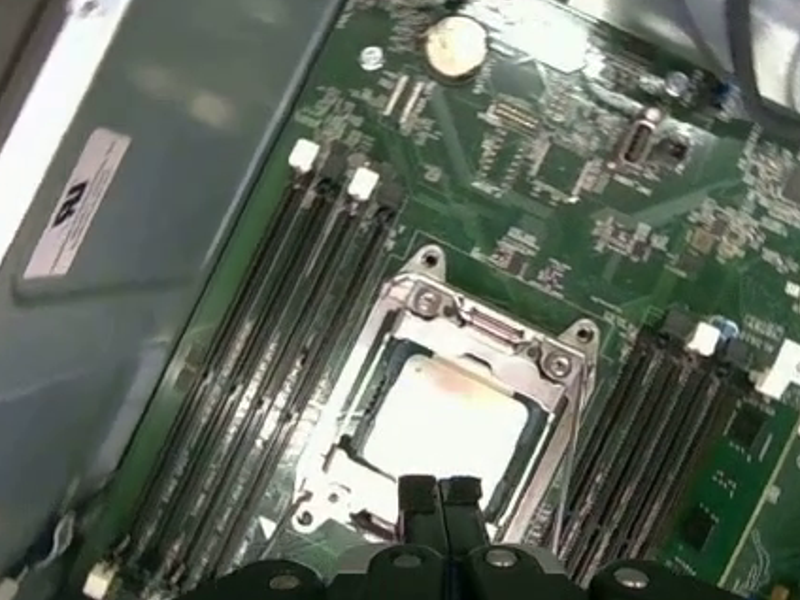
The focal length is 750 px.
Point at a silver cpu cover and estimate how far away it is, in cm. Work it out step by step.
Pixel: (450, 391)
Edges: (343, 377), (553, 472)
Apparent size = sqrt((553 - 343)^2 + (472 - 377)^2) = 230 px
Physical size ≈ 7.4 cm
Depth = focal length * physical size / apparent size = 750 * 7.4 / 230 = 24.1 cm
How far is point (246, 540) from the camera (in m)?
0.244
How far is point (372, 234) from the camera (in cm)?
24.3
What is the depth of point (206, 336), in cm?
24.8
